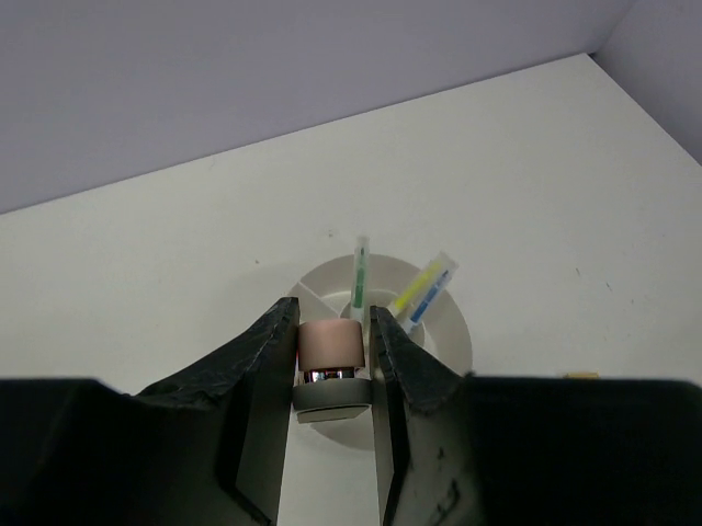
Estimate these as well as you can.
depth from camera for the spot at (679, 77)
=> 610 mm
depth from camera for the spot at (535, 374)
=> 413 mm
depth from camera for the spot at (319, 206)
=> 467 mm
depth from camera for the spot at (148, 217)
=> 431 mm
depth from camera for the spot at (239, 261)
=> 424 mm
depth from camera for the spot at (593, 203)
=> 528 mm
